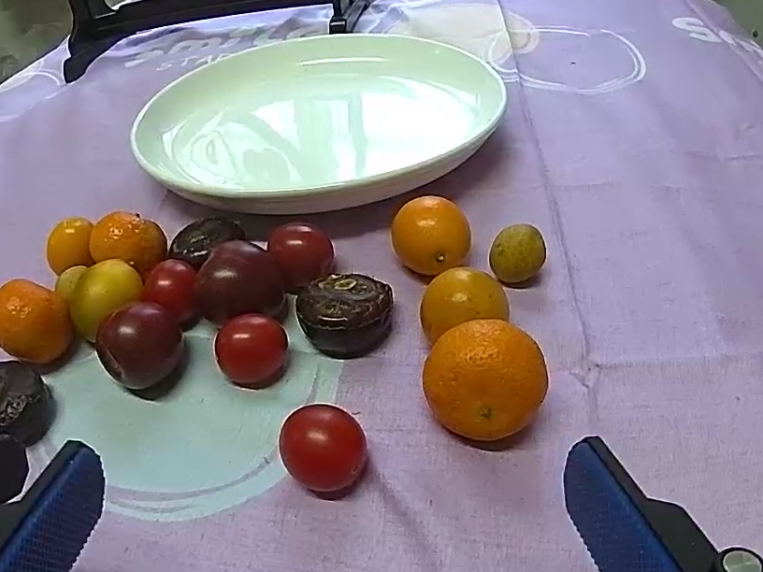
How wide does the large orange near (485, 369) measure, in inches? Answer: 1.7 in
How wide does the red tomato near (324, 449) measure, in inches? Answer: 1.2 in
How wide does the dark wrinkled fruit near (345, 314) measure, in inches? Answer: 1.6 in
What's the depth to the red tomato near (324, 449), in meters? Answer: 0.187 m
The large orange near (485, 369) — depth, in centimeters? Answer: 18.6 cm
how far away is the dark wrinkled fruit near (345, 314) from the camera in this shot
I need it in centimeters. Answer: 23.7 cm
